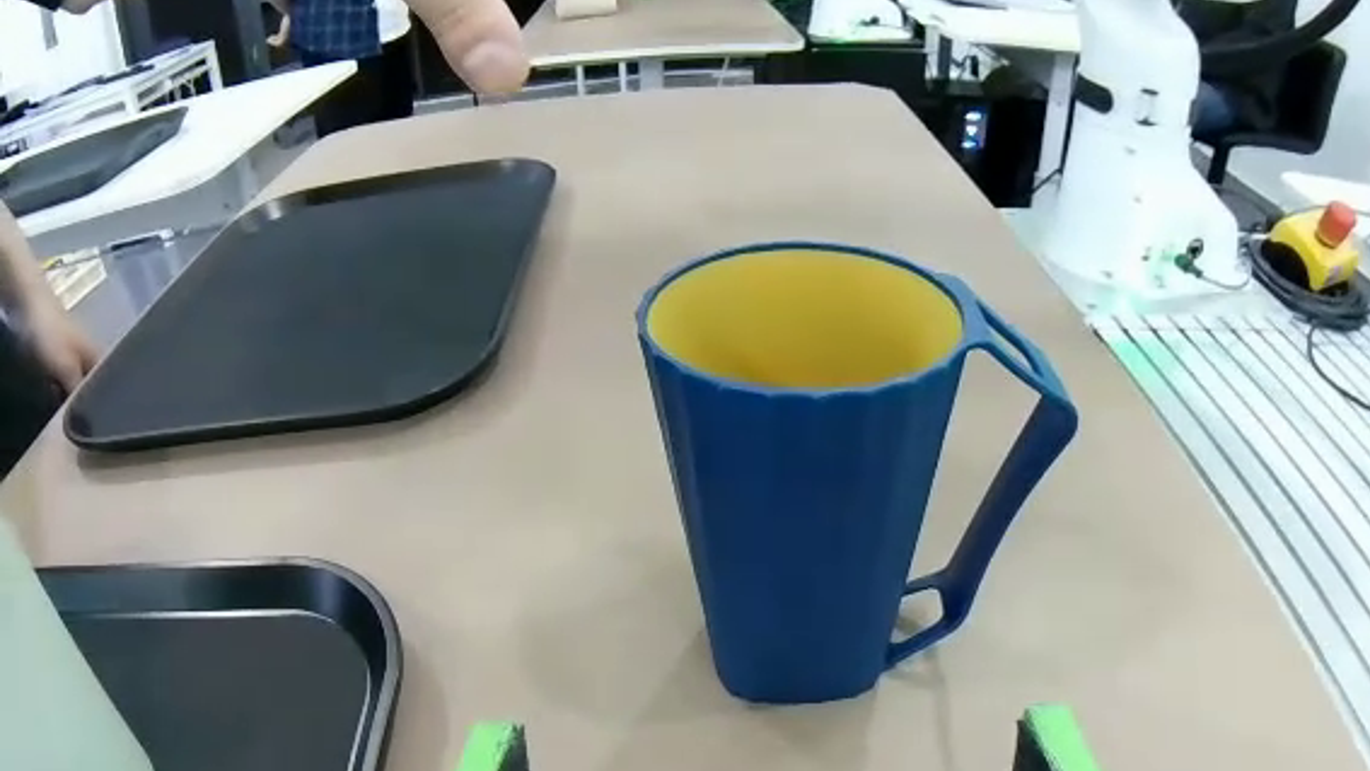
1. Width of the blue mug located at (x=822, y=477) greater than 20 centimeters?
no
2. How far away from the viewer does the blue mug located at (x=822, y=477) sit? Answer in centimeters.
19.5
